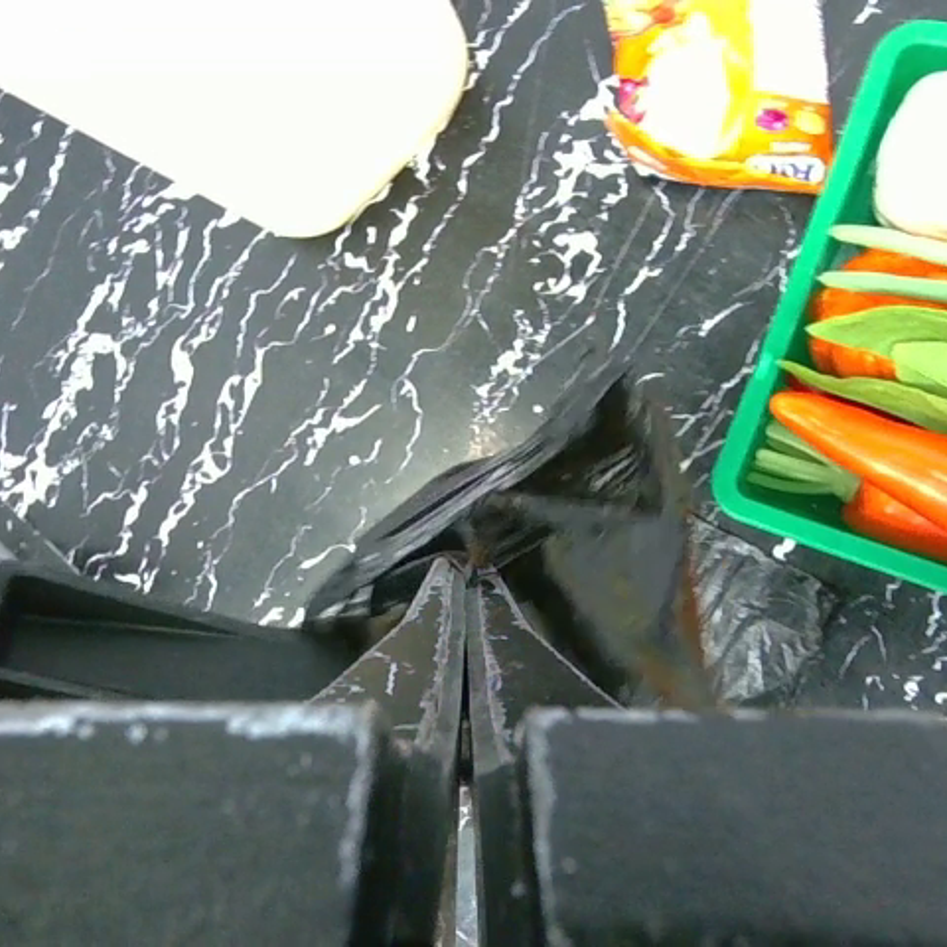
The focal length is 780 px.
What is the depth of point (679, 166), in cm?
41.5
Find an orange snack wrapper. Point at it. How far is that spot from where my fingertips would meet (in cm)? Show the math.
Where the fingertips would meet: pixel (468, 582), depth ≈ 14.9 cm
Orange snack wrapper: pixel (717, 89), depth ≈ 40.2 cm
Ahead = object depth - fingertip depth = 40.2 - 14.9 = 25.3 cm
Right of the fingertips ≈ 12.8 cm
Down from the fingertips ≈ -22.5 cm
Total distance = √(ahead² + right² + down²) = √(25.3² + 12.8² + (-22.5)²) = 36.2 cm
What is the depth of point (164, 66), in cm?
33.1
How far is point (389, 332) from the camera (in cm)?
50.3
